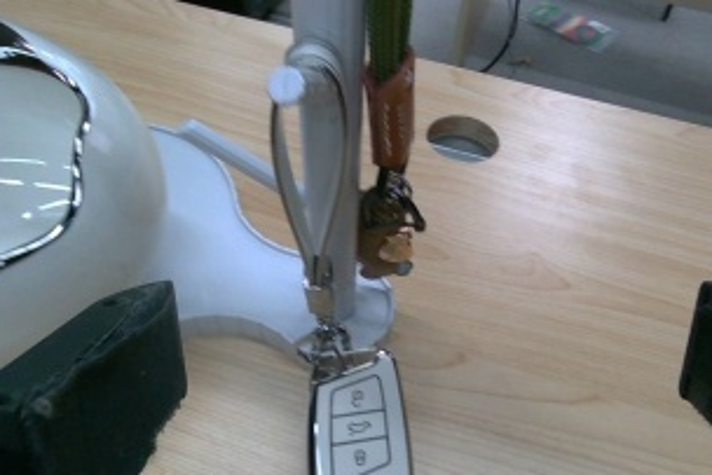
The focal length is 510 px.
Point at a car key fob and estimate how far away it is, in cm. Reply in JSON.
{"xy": [359, 429], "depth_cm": 19.2}
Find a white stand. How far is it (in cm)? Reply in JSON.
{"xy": [235, 274], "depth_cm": 24.9}
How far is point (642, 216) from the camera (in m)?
0.31
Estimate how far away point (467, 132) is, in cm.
36.5
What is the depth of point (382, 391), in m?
0.20
